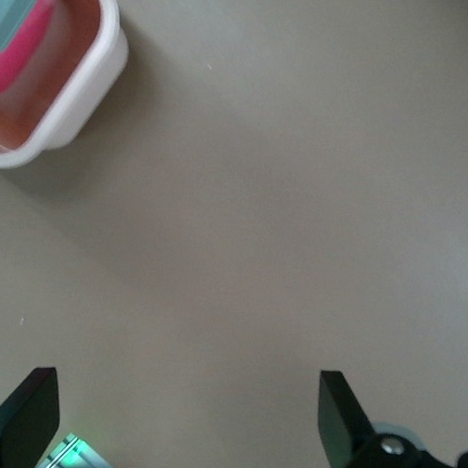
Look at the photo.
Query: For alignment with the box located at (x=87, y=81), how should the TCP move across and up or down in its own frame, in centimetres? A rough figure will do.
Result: 13 to the left, 17 up
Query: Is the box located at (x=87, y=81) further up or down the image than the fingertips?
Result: up
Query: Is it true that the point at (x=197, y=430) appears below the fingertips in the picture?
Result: yes
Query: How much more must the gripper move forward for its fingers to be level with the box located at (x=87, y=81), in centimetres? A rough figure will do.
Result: 32
